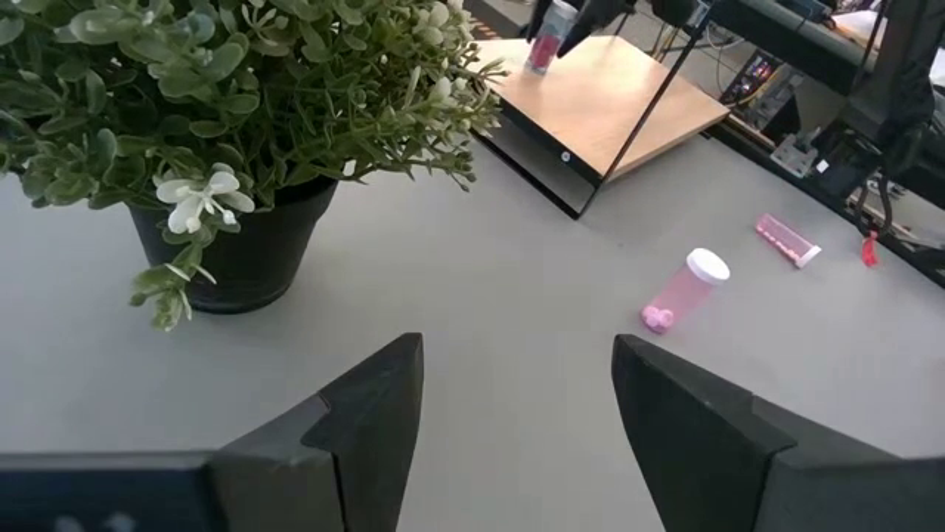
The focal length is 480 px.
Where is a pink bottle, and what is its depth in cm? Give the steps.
Location: (703, 272)
Edge pixels: (647, 327), (717, 257)
Apparent span = √((717 - 647)² + (327 - 257)²) = 99 px
True span ≈ 6.4 cm
Depth = focal length · true span / apparent span = 480 · 6.4 / 99 = 31.0 cm
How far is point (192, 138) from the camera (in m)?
0.129
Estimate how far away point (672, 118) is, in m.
0.514
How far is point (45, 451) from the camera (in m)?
0.176
